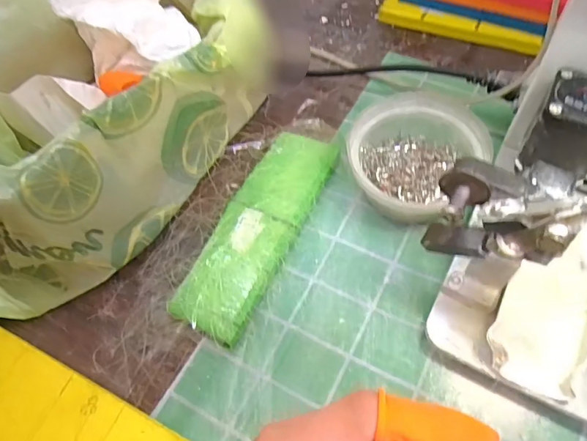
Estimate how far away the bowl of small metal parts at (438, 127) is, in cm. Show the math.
Opposite edges: (346, 156), (493, 156)
Real span: about 11.4 cm
Span in the image = 493 - 346 = 147 px
Focal length: about 450 px
Distance = focal length * real span / span in the image = 450 * 11.4 / 147 = 34.9 cm
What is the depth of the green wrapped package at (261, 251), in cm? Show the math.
Opposite edges: (308, 137), (197, 330)
Real span: about 17.3 cm
Span in the image = sqrt((308 - 197)^2 + (330 - 137)^2) = 223 px
Distance = focal length * real span / span in the image = 450 * 17.3 / 223 = 34.9 cm
